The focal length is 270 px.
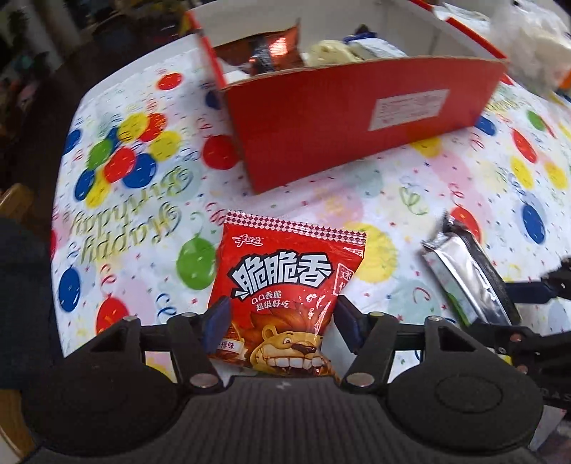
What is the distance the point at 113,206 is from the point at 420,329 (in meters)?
0.274

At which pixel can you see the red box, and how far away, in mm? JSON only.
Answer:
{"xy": [357, 118], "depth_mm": 173}

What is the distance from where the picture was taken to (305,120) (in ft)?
0.525

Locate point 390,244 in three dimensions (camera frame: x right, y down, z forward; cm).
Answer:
(8.3, 0.5, 19.6)

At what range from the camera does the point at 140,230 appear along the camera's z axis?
21.8cm

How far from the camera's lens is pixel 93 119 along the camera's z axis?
30.2 centimetres

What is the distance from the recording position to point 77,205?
0.784ft

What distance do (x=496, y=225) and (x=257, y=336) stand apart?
0.763ft

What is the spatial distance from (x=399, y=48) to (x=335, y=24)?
0.334 ft

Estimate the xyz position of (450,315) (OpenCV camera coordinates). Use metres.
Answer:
(0.129, 0.060, 0.169)

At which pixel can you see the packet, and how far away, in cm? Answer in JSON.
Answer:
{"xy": [464, 275], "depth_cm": 16.1}

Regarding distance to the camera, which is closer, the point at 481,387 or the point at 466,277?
the point at 481,387

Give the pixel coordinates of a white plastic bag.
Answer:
[535,39]

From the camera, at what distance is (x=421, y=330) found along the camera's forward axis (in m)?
0.091

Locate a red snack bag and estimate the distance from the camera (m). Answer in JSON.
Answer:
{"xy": [286, 271], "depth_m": 0.153}

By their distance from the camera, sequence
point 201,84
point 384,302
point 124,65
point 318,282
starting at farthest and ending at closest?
point 124,65 > point 201,84 > point 384,302 > point 318,282

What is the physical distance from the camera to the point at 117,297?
19.4 cm

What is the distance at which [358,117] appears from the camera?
172 mm

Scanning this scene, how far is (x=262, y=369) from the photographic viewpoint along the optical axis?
0.440 feet

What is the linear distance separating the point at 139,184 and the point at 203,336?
0.649ft

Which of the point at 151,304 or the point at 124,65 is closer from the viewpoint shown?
the point at 151,304
